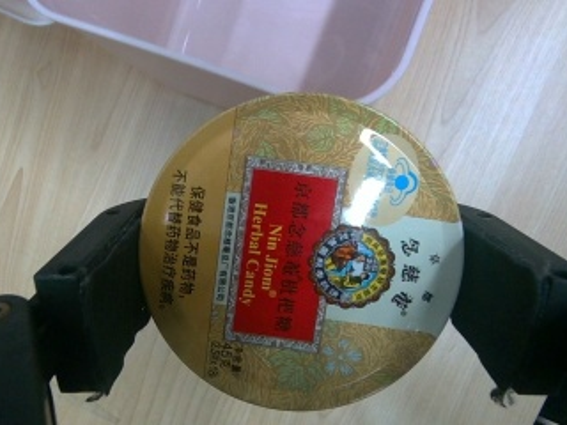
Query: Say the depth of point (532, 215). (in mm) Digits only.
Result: 251
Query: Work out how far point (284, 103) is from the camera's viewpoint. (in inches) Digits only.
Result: 3.1
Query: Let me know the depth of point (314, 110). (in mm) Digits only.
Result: 79
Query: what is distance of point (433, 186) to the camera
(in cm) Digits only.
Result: 8.2
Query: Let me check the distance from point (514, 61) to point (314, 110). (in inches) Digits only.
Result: 9.0
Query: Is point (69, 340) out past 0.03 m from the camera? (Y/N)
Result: Y.
